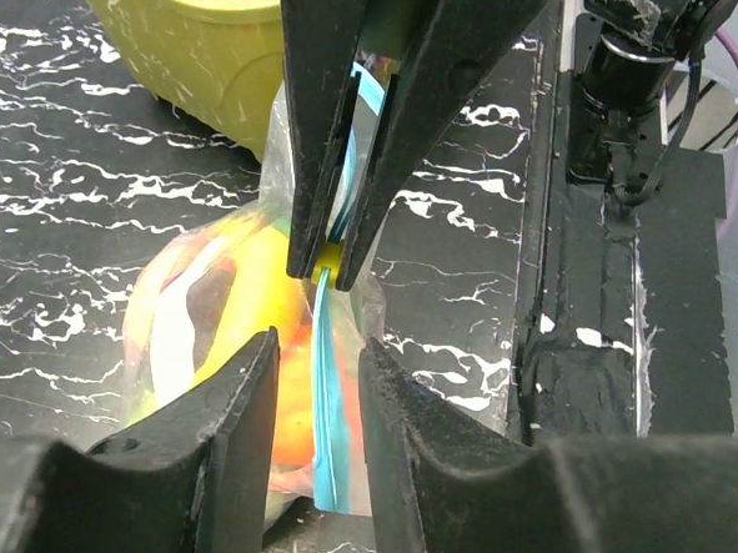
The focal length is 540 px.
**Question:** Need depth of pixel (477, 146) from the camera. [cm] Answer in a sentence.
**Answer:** Its depth is about 46.0 centimetres.

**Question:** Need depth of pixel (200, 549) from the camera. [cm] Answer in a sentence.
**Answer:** Its depth is about 7.2 centimetres.

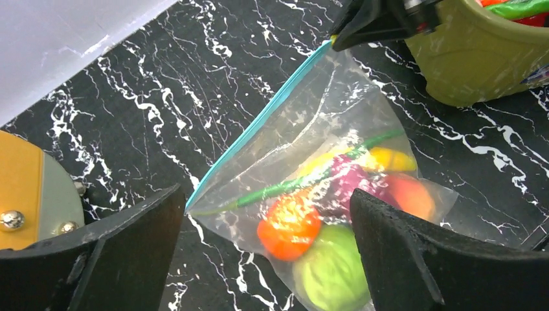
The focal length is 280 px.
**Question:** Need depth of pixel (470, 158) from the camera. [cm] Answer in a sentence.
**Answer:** Its depth is about 38.0 centimetres.

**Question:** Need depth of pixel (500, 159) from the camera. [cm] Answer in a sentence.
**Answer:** Its depth is about 37.4 centimetres.

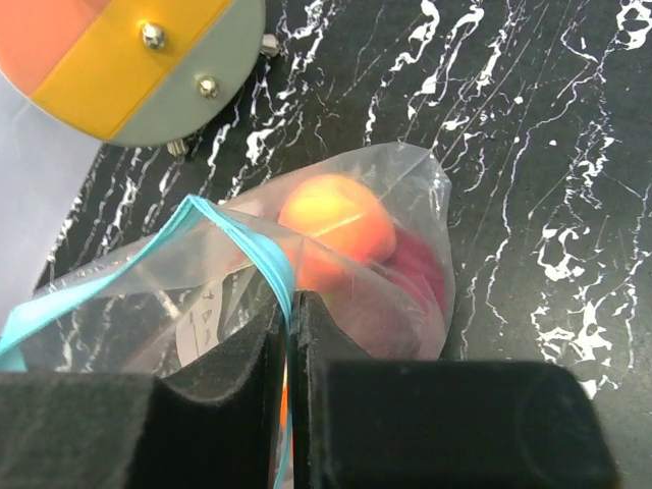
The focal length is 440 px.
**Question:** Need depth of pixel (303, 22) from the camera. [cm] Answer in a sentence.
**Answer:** Its depth is about 49.7 centimetres.

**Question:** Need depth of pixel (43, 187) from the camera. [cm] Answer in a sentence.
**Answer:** Its depth is about 58.8 centimetres.

